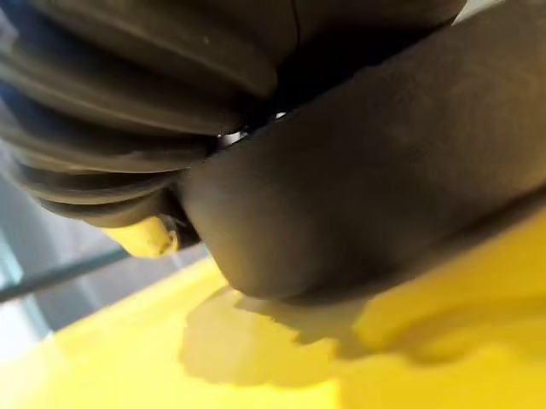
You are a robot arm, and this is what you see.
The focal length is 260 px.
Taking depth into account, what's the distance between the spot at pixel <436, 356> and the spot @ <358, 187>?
4.7 cm.
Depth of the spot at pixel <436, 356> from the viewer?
4.6 cm.
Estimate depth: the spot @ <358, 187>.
7.9 cm.
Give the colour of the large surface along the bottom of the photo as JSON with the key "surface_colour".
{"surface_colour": "yellow"}
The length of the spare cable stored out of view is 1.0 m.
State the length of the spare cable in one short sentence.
The spare cable is 1.0 m long.
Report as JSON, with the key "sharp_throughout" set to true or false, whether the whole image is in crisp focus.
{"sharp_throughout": false}
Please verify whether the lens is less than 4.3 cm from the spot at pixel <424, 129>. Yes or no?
No.
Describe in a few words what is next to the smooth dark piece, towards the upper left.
a dark ribbed object
